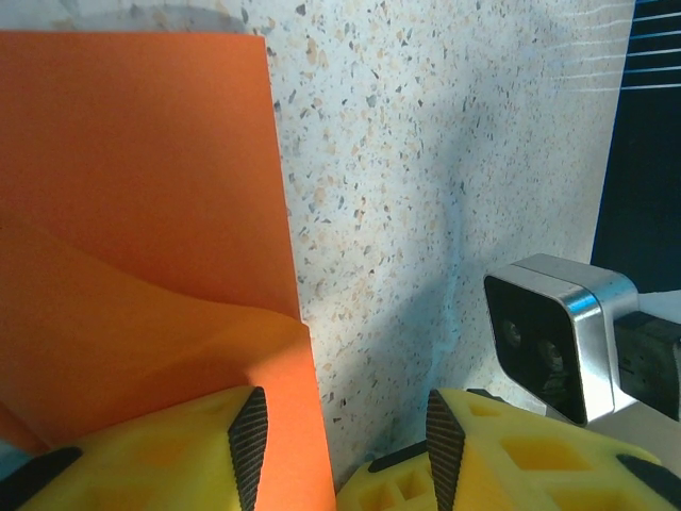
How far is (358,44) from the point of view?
0.354ft

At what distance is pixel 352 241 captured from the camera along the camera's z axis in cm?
12.1

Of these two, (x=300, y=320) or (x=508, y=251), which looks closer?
(x=300, y=320)

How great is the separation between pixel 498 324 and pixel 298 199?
8.6 cm

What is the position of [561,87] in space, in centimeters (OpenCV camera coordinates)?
(14.3, -10.8, 26.6)

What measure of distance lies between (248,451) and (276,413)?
21 millimetres

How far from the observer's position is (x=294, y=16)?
9.0 centimetres

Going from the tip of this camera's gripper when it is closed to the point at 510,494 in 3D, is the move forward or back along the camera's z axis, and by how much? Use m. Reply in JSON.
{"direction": "back", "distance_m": 0.041}

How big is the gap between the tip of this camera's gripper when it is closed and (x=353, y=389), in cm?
4.4

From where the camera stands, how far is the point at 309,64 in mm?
96

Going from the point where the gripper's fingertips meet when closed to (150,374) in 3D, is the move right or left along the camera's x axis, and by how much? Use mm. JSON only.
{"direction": "left", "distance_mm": 35}

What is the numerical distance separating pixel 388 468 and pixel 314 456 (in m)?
0.04

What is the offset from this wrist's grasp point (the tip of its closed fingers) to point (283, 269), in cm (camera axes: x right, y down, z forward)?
(-1.4, -3.1, 0.3)

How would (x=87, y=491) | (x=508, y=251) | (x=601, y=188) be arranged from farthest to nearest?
(x=601, y=188) > (x=508, y=251) > (x=87, y=491)

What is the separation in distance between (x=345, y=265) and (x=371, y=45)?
61 millimetres

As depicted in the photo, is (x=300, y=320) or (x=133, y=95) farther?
(x=300, y=320)

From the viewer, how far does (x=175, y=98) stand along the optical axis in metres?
0.07

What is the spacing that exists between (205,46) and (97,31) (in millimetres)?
17

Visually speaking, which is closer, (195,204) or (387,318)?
(195,204)

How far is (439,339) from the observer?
185 millimetres

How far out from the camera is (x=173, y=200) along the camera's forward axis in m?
0.07

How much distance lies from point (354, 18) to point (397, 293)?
0.09m

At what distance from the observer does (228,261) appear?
0.08 m

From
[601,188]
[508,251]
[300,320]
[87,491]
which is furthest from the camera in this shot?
[601,188]

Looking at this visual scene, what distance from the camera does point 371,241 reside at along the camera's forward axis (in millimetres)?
129

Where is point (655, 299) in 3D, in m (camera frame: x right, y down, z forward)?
(0.087, 0.012, 0.113)

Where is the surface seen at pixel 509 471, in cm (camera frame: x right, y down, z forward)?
(2.4, 3.0, 5.7)
